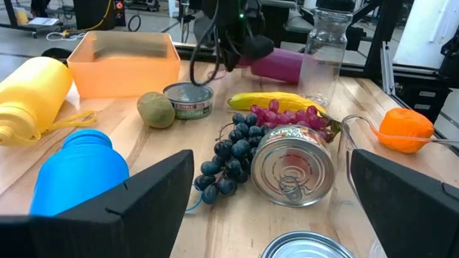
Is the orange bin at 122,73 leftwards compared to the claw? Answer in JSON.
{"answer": true}

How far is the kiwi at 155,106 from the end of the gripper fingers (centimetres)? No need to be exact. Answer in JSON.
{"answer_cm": 32}

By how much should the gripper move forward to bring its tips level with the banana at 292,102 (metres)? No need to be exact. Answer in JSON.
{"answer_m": 0.35}

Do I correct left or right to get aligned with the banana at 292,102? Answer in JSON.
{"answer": "right"}

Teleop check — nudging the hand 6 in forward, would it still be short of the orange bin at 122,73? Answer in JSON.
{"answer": true}

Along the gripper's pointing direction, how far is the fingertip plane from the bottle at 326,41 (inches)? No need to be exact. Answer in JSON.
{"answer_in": 16}

